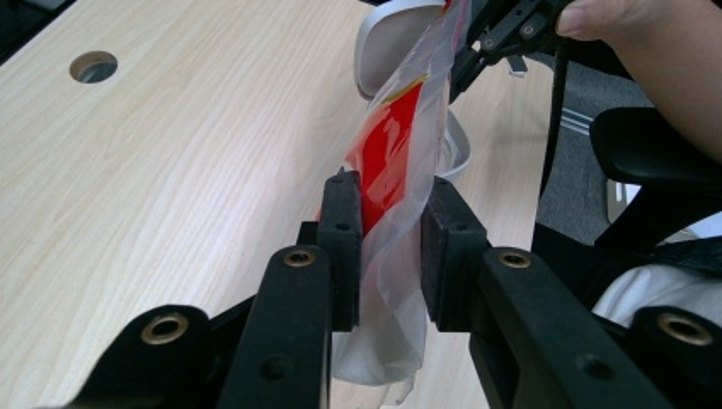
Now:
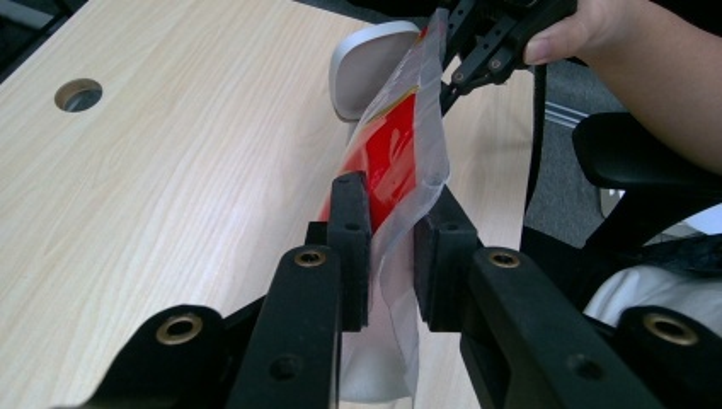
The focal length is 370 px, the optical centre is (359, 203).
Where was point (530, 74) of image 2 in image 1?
[547, 67]
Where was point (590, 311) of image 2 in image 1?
[599, 309]
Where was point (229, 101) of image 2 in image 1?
[244, 80]
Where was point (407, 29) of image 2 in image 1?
[431, 3]
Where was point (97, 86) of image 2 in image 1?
[113, 58]
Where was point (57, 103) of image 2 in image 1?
[71, 73]
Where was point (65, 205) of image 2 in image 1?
[76, 174]
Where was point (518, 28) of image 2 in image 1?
[549, 4]
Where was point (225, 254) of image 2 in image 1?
[235, 231]
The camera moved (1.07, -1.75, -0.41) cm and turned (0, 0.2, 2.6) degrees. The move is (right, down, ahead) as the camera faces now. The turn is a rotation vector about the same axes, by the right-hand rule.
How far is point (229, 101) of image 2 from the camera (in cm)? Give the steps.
Same point in image 1: (244, 80)
Lens distortion: small
Without the rotation = (244, 80) rotated by (0, -0.2, -2.6) degrees = (237, 85)
Parallax in y = 85 − 101 = -16 px
Pixels from centre = 85 − 203 = -118 px
Depth = (focal length × move down − pixels from centre × move ahead) ÷ parallax = (370 × (-1.75) − (-118) × (-0.41)) ÷ (-16) = (-647.5 − 48.38) ÷ (-16) = -695.88 ÷ (-16) = 43.5 cm
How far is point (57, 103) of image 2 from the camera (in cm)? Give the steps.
Same point in image 1: (71, 73)
Lens distortion: small
Without the rotation = (71, 73) rotated by (0, -0.2, -2.6) degrees = (63, 86)
Parallax in y = 86 − 103 = -17 px
Pixels from centre = 86 − 203 = -117 px
Depth = (focal length × move down − pixels from centre × move ahead) ÷ parallax = (370 × (-1.75) − (-117) × (-0.41)) ÷ (-17) = (-647.5 − 47.97) ÷ (-17) = -695.47 ÷ (-17) = 40.9 cm
